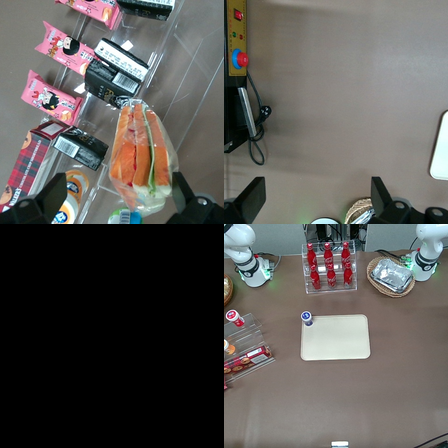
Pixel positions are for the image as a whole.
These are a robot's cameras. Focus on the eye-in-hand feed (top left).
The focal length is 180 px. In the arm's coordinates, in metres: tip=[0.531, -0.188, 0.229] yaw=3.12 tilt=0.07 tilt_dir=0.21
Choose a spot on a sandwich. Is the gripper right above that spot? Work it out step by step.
Sandwich: at (141, 153)
Spot straight below the gripper: (121, 173)
Error right in the picture: about 0.019 m
Error up in the picture: about 0.018 m
Picture right, in the arm's axes = (cos(yaw), sin(yaw)) = (cos(3.12), sin(3.12)) = (-1.000, 0.022)
Picture up, in the arm's axes = (-sin(yaw), cos(yaw)) = (-0.022, -1.000)
Move = error right * picture right + error up * picture up = 0.019 * (-1.000, 0.022) + 0.018 * (-0.022, -1.000) = (-0.019, -0.018) m
Goal = tip + move = (0.531, -0.188) + (-0.019, -0.018) = (0.512, -0.206) m
Length of the move = sqrt((-0.019)^2 + (-0.018)^2) = 0.026 m
Lined up (within 0.02 m)? 0.026 >= 0.02, so no
